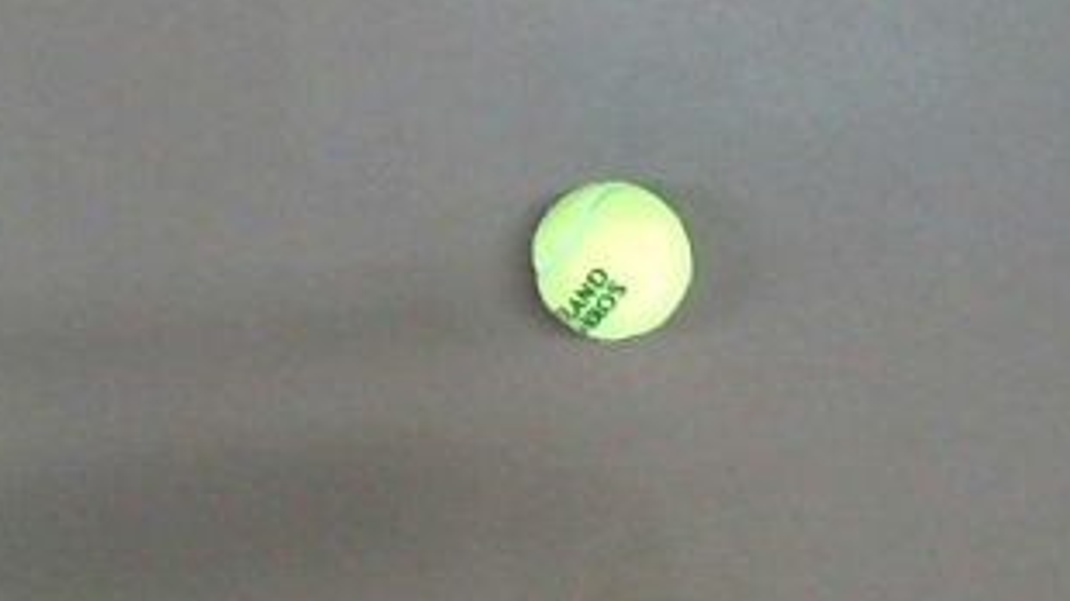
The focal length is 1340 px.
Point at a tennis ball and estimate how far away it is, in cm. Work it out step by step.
Position in the image: (609, 250)
Edge pixels: (533, 262), (692, 262)
Apparent size = 692 − 533 = 159 px
Real size ≈ 6.7 cm
Depth = focal length × real size ÷ apparent size = 1340 × 6.7 ÷ 159 = 56.5 cm
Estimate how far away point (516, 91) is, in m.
0.60
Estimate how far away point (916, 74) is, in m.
0.60
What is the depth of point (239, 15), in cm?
60.5
